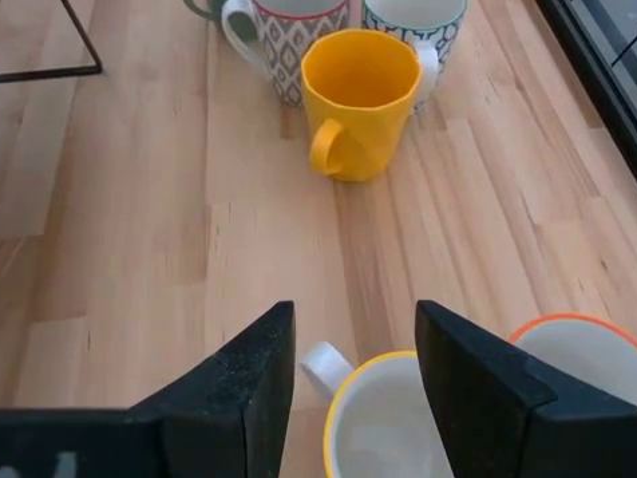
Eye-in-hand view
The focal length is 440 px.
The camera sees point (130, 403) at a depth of 31 cm.
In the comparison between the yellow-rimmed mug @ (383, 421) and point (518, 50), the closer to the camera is the yellow-rimmed mug @ (383, 421).
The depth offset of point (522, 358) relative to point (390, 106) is -23 cm.
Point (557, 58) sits 48 cm from the camera.
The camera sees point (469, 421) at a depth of 8 cm.
